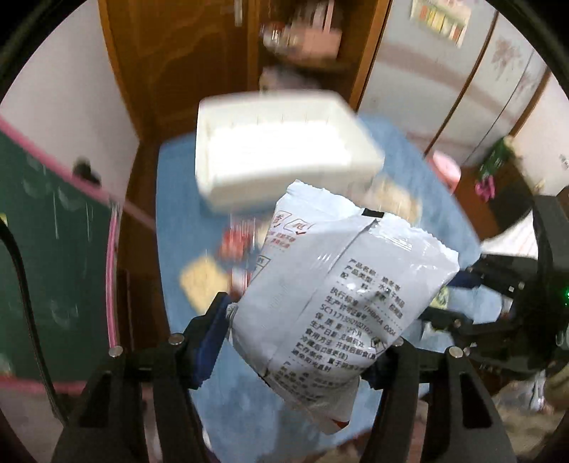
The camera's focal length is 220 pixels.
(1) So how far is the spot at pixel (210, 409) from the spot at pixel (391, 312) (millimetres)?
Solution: Just about 305mm.
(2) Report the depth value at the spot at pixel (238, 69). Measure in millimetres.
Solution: That's 1060mm.
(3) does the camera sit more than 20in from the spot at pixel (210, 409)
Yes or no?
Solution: No.
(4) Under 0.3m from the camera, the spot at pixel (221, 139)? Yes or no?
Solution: No.
